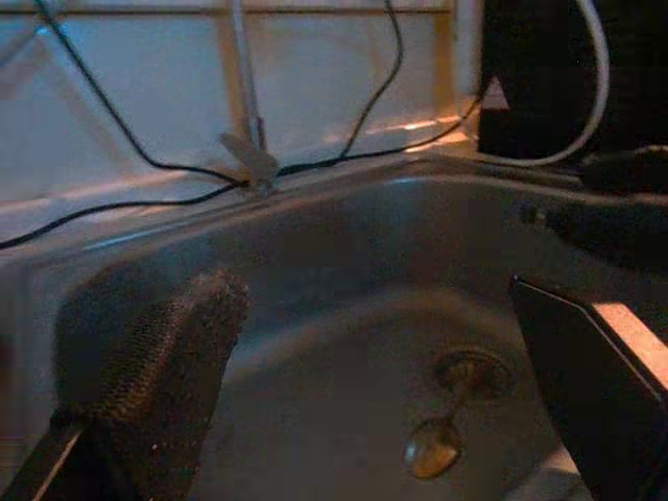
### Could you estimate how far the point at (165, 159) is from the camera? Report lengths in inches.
About 17.9 in.

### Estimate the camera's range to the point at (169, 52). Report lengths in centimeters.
About 42.2 cm.

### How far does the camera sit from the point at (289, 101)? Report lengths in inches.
About 21.0 in.

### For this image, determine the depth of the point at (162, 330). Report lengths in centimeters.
About 7.1 cm.

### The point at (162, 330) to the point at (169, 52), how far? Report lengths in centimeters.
About 43.5 cm.

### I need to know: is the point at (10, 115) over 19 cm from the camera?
Yes.

